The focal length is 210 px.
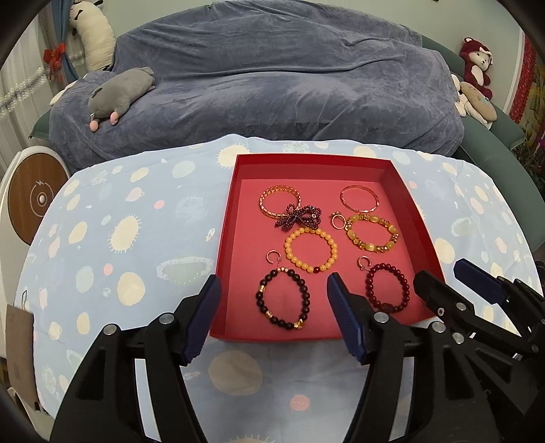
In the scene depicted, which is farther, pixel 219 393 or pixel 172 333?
pixel 219 393

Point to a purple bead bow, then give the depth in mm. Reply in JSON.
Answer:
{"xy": [300, 218], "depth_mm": 268}

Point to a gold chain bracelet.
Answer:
(273, 191)

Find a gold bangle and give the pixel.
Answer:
[358, 186]

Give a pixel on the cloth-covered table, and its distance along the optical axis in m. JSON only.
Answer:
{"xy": [136, 239], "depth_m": 0.259}

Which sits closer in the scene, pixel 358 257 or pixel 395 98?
pixel 358 257

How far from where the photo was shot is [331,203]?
0.970 feet

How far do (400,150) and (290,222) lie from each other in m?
0.349

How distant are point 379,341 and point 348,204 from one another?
0.251 m

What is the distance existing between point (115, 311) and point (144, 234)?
120mm

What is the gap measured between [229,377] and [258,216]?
7.96 inches

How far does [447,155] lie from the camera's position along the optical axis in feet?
2.707

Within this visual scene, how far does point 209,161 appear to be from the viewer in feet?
1.184

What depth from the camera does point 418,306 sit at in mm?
196

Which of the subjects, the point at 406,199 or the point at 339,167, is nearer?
the point at 406,199

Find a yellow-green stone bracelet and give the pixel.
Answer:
[371,247]

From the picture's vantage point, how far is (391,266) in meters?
0.227

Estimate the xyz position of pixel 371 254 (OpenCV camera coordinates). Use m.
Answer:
(0.126, 0.042, 0.246)

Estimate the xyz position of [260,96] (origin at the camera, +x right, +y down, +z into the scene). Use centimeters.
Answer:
(-4.7, -47.9, 70.1)

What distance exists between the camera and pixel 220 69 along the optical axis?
34.76 inches

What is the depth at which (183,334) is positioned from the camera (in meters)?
0.068

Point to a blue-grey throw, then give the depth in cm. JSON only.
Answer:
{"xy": [273, 85], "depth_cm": 73.4}

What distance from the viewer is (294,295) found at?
0.216 metres
